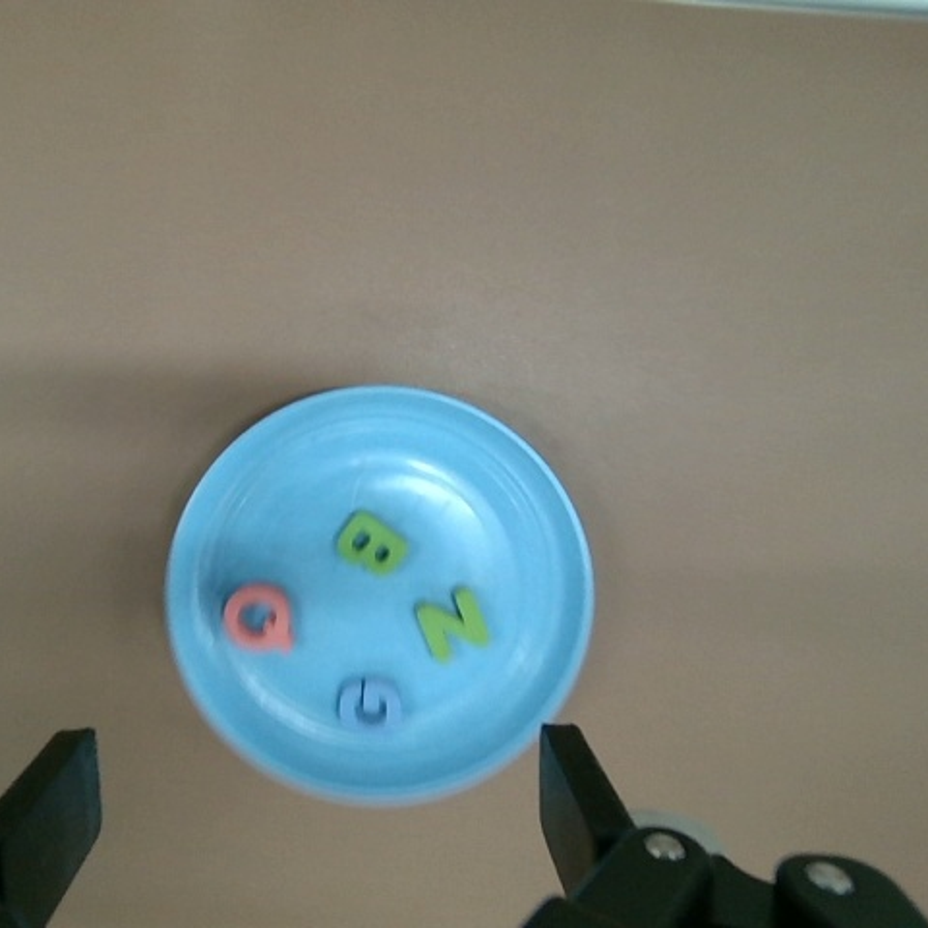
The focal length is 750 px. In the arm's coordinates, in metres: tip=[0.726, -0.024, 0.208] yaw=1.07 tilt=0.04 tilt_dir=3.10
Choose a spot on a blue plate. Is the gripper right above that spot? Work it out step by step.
Blue plate: at (377, 575)
Going straight down, the gripper lands at: (348, 556)
Gap right in the picture ≈ 0.014 m
Gap up in the picture ≈ -0.011 m
Picture right, in the arm's axes = (cos(yaw), sin(yaw)) = (cos(1.07), sin(1.07)) = (0.480, 0.877)
Picture up, in the arm's axes = (-sin(yaw), cos(yaw)) = (-0.877, 0.480)
Move = gap right * picture right + gap up * picture up = 0.014 * (0.480, 0.877) + (-0.011) * (-0.877, 0.480) = (0.016, 0.007) m
Target = tip + move = (0.726, -0.024) + (0.016, 0.007) = (0.742, -0.017) m
Distance to move = sqrt(0.016^2 + 0.007^2) = 0.017 m
Lined up (within 0.02 m)? 0.017 < 0.02, so yes
